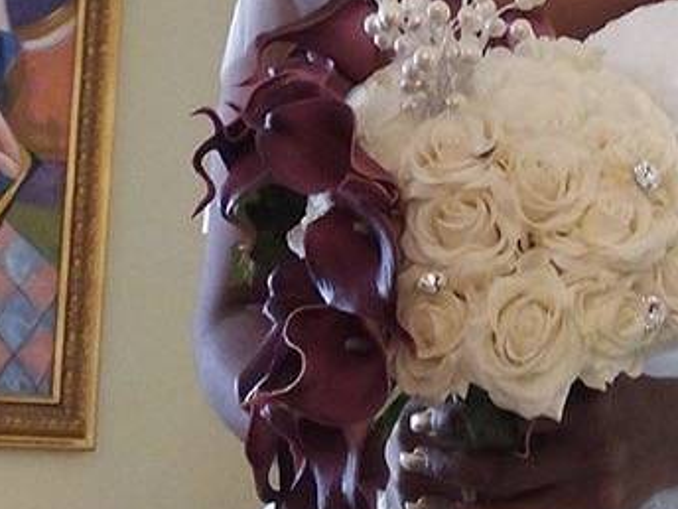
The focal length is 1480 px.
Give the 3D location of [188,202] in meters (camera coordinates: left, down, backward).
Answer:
(0.22, -0.08, -2.23)

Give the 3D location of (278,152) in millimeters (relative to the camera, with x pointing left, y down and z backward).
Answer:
(23, -39, -563)

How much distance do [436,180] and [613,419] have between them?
0.47 ft

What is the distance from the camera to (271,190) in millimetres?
592

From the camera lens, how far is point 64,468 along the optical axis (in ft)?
6.90

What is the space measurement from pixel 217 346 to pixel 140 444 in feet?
4.42

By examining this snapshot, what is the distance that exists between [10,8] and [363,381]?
67.8 inches

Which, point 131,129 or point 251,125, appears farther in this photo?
point 131,129

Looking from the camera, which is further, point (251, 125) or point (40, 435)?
point (40, 435)

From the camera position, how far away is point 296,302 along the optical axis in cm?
57

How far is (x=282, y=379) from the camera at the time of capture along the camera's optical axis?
0.57 m

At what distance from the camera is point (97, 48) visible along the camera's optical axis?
2.18 m

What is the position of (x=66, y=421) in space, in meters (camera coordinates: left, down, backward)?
(0.38, 0.23, -2.09)

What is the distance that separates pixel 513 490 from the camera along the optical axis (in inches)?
24.0

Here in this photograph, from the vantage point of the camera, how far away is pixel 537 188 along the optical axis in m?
0.56

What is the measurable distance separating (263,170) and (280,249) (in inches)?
1.7

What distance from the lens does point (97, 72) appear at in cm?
218

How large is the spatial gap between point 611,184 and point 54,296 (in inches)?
64.2

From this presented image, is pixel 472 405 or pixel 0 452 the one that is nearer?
pixel 472 405

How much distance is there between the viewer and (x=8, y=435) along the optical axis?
206 centimetres
